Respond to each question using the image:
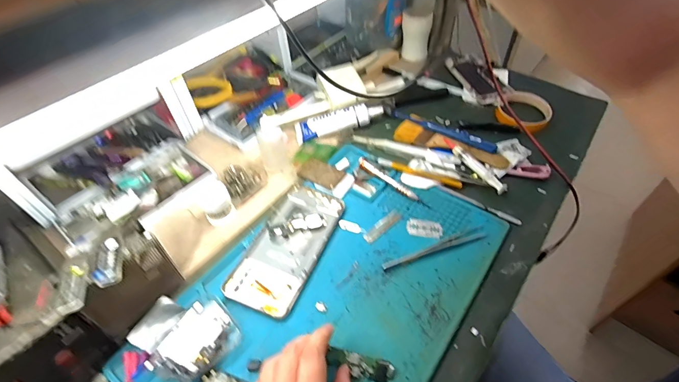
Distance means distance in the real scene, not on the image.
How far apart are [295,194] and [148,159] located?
0.743 ft

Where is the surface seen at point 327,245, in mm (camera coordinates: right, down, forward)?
(-13, 63, 427)

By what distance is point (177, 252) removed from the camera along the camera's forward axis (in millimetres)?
432

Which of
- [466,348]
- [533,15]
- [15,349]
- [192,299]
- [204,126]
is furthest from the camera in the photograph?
[204,126]

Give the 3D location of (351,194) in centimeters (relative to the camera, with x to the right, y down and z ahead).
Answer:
(1.6, 0.5, 47.6)

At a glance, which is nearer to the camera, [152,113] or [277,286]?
[277,286]

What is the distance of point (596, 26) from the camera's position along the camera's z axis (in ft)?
0.788

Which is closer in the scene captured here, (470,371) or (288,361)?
(288,361)

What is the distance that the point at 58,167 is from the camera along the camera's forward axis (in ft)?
1.752

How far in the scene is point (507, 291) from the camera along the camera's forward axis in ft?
1.241

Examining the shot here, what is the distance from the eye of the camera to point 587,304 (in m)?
1.048

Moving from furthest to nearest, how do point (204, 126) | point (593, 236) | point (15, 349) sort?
point (593, 236)
point (204, 126)
point (15, 349)

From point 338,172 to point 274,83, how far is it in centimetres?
23.0

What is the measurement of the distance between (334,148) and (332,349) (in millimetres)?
279

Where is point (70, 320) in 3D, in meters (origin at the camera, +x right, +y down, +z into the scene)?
(-0.222, 0.107, 0.314)

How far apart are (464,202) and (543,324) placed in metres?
0.914

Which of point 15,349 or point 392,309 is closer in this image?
point 15,349

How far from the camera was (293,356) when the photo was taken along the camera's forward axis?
11.80 inches

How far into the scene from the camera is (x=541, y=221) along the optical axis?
1.403 ft

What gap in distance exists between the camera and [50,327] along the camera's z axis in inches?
11.84

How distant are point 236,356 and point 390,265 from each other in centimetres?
17.9

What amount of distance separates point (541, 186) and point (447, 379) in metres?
0.279

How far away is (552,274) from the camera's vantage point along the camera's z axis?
3.634 feet
